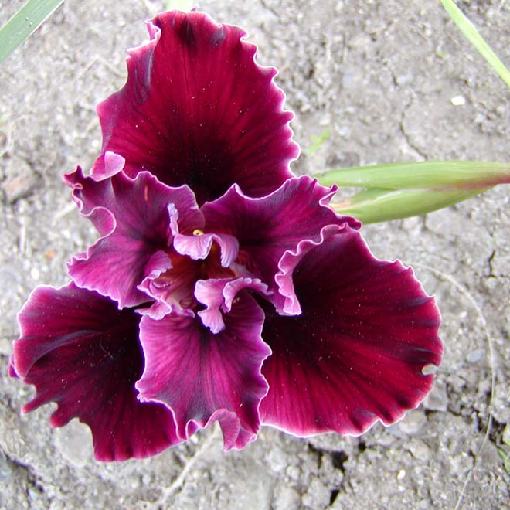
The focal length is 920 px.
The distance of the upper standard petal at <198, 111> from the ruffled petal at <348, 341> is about 6.4 cm.
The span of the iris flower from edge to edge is 9.4 cm.
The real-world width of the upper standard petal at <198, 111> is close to 4.6 cm.
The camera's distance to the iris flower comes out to 22.2 cm.
